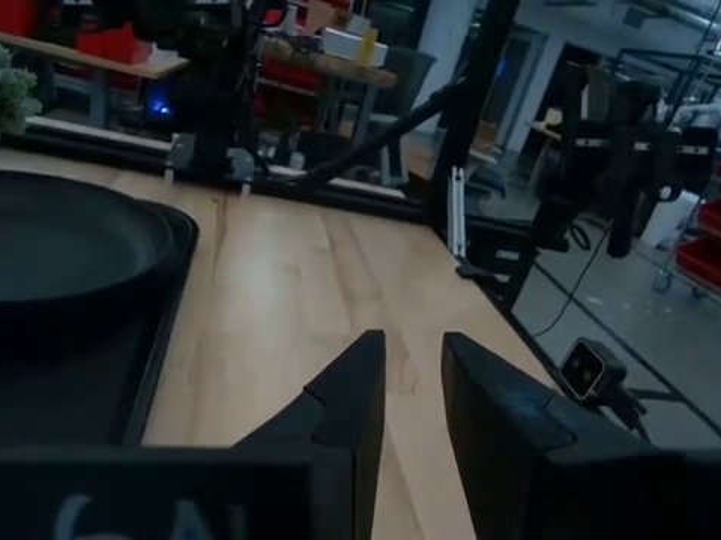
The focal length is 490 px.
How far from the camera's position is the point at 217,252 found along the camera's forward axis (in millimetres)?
538

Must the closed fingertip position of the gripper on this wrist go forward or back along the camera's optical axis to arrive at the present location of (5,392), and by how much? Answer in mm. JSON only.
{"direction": "forward", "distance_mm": 178}

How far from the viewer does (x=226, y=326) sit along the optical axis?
41.7 centimetres

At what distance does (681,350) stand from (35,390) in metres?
3.184

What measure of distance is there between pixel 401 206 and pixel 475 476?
76.6cm

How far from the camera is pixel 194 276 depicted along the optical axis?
18.81 inches

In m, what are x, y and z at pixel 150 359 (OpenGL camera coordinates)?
(-0.146, -0.063, -0.343)

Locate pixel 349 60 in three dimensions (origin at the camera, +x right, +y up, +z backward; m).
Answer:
(-0.056, 1.054, -2.453)

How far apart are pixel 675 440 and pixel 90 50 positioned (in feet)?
9.738

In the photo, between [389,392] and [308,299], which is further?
[308,299]

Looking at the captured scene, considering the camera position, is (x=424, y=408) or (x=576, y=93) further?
(x=576, y=93)

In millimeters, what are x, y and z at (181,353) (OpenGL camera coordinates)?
(-134, -62, -367)

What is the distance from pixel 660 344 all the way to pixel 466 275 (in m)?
2.608

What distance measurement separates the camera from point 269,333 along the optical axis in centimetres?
42.4

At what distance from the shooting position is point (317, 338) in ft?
1.430

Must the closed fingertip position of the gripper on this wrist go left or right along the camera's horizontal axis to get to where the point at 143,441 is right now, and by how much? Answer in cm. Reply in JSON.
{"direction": "left", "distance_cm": 13.9}

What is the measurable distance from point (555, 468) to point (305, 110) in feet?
11.728

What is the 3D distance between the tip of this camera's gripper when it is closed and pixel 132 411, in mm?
250

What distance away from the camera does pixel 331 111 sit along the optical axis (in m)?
3.358

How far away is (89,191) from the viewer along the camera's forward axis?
51.1 cm

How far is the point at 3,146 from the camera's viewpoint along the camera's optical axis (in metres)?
0.658

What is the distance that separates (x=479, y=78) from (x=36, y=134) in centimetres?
64.7

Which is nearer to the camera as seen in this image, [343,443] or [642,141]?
[343,443]

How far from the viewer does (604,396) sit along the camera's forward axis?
414 millimetres

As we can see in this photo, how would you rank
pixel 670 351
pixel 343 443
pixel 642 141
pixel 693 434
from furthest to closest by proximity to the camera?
pixel 670 351
pixel 693 434
pixel 642 141
pixel 343 443

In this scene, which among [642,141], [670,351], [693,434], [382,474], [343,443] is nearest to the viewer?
[343,443]

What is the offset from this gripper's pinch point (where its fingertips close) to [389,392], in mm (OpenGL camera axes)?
(9, -77, -276)
